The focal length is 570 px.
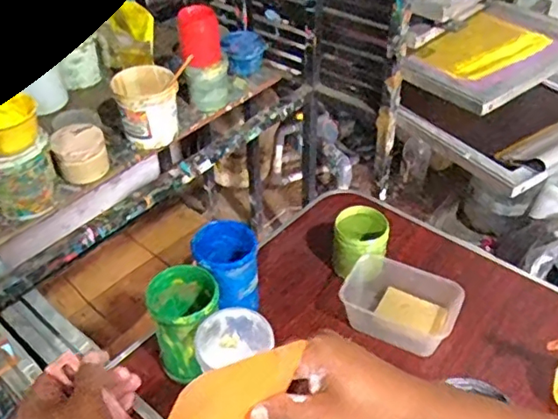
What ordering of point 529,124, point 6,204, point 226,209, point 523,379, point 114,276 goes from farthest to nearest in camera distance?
1. point 226,209
2. point 114,276
3. point 529,124
4. point 6,204
5. point 523,379

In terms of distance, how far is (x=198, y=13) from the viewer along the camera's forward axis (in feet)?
3.694

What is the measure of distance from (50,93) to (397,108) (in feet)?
2.459

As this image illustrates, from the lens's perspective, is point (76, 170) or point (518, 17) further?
point (518, 17)

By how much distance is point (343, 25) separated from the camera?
1.215m

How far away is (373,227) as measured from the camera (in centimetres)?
100.4

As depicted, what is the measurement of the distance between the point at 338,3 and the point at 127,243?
1.010 meters

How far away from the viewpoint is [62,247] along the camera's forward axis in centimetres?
94.1

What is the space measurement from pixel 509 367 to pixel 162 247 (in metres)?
1.222

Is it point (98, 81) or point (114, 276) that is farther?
point (114, 276)

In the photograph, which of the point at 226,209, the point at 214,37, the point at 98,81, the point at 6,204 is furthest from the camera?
the point at 226,209

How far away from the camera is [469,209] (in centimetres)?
195.6

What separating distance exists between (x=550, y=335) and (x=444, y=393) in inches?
23.52

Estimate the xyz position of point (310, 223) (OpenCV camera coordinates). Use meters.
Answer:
(0.059, 0.027, 1.067)

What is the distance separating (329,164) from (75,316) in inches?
35.86

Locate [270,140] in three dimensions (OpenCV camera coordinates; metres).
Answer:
(-0.027, -0.214, 1.769)

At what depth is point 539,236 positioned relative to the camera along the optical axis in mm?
1837

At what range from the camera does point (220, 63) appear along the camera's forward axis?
118.4 cm

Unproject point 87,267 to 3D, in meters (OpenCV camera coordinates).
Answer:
(-0.587, 0.178, 1.741)

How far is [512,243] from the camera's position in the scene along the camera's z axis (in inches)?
75.79

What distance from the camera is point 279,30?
1336 mm

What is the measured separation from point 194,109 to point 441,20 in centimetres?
52.4

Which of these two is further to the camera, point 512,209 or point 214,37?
point 512,209
